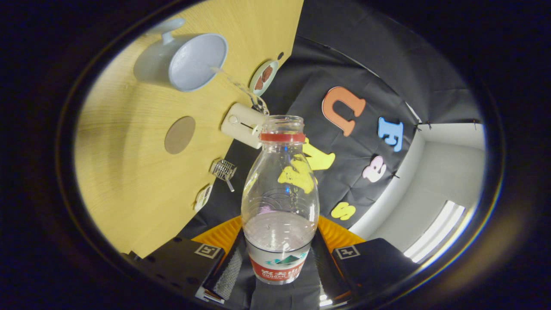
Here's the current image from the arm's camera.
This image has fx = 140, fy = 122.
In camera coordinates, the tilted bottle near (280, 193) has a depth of 0.086 meters.
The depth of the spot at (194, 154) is 0.349 meters.
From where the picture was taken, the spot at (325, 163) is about 0.910 meters away.
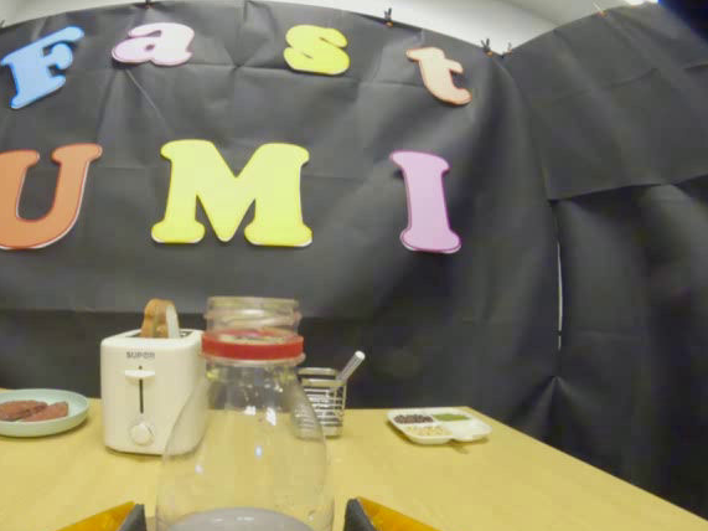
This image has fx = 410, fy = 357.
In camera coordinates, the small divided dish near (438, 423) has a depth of 0.603 meters.
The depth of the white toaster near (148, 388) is 0.383 meters.
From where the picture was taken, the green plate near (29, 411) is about 0.411 meters away.
